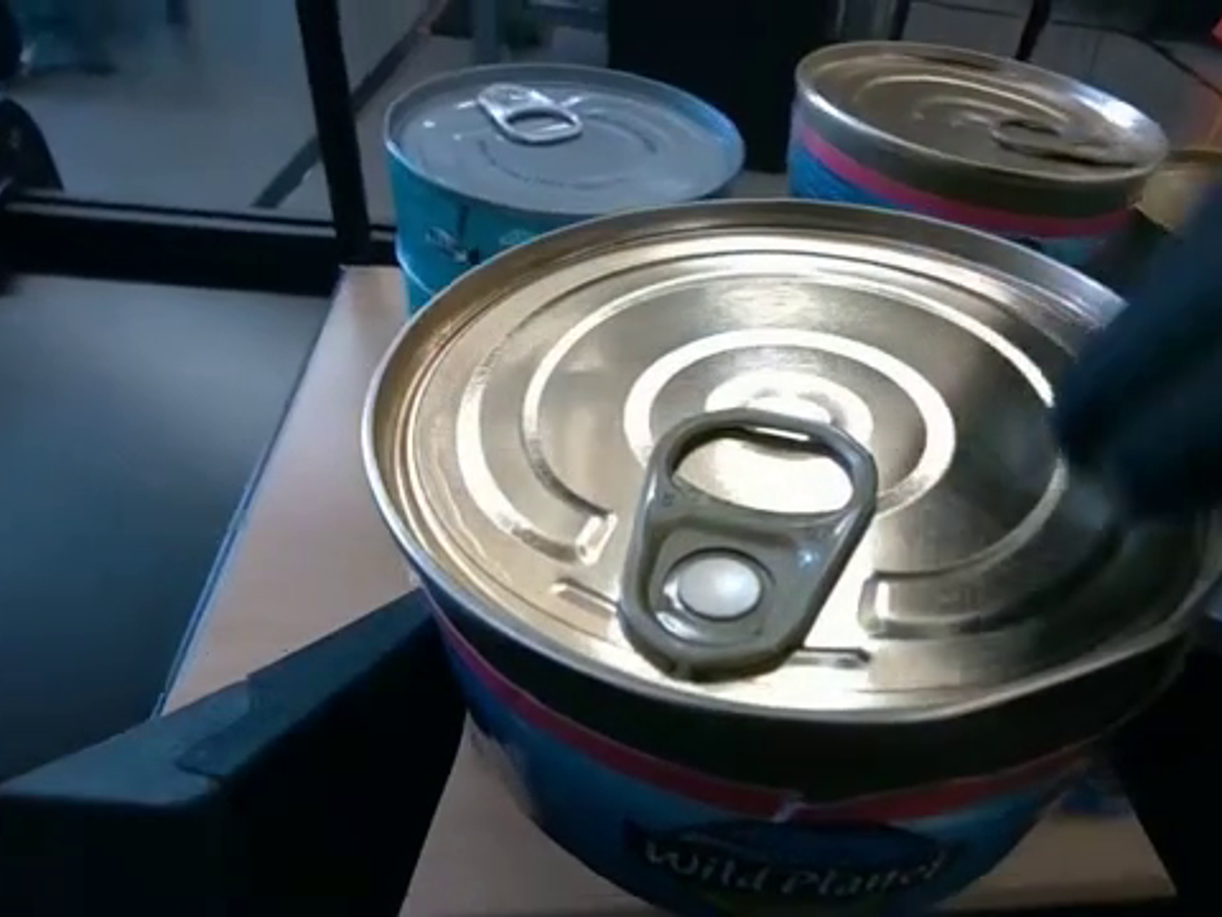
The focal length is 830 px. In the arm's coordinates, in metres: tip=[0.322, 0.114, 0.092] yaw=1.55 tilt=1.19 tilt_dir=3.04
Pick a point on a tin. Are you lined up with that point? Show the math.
Tin: pixel (770, 533)
Going straight down, the gripper lands at: (778, 610)
Offset right in the picture ≈ -0.011 m
Offset up in the picture ≈ -0.017 m, ignoring height (the point only appears above the landing spot because of the viewpoint)
Picture right, in the arm's axes = (cos(yaw), sin(yaw)) = (cos(1.55), sin(1.55)) = (0.021, 1.000)
Picture up, in the arm's axes = (-sin(yaw), cos(yaw)) = (-1.000, 0.021)
Move = offset right · picture right + offset up · picture up = -0.011 · (0.021, 1.000) + (-0.017) · (-1.000, 0.021) = (0.017, -0.011) m
Target = tip + move = (0.322, 0.114) + (0.017, -0.011) = (0.339, 0.103) m
Length of the move = √(0.017² + (-0.011)²) = 0.02025 m
Lined up (within 0.02 m)? 0.02025 ≥ 0.02, so no
